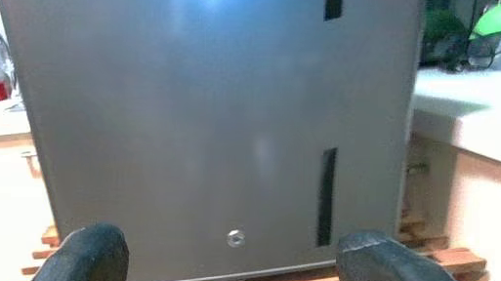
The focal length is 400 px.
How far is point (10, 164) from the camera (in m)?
0.886
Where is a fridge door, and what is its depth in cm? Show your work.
Pixel: (208, 113)
Edge pixels: (31, 126), (409, 126)
Apparent size = 409 − 31 = 378 px
True size ≈ 39.4 cm
Depth = focal length × true size ÷ apparent size = 400 × 39.4 ÷ 378 = 41.7 cm
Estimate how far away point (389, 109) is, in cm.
41.4
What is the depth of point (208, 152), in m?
0.411
